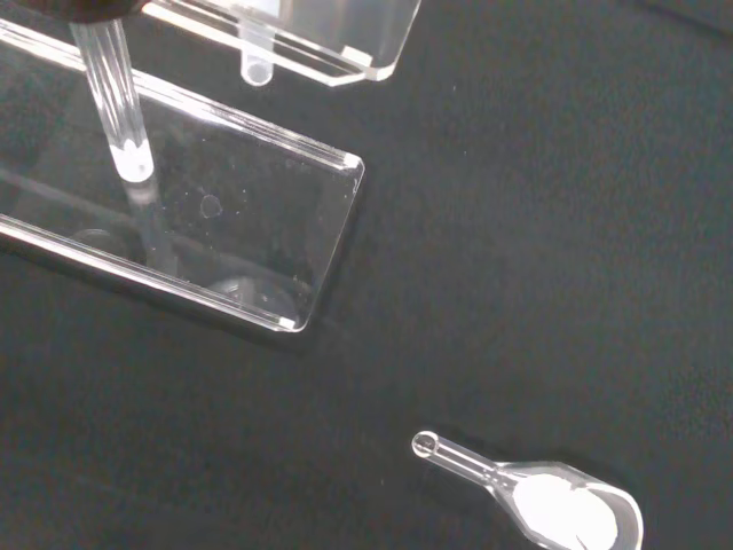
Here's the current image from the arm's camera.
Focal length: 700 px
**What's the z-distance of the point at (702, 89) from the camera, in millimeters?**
roughly 412 mm

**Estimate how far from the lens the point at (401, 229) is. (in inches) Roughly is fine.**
roughly 14 in

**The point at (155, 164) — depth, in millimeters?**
roughly 333 mm

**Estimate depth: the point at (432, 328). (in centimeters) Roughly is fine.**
roughly 33 cm

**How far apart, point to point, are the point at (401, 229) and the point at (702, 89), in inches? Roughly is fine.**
roughly 8 in

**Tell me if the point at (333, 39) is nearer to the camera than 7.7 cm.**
no

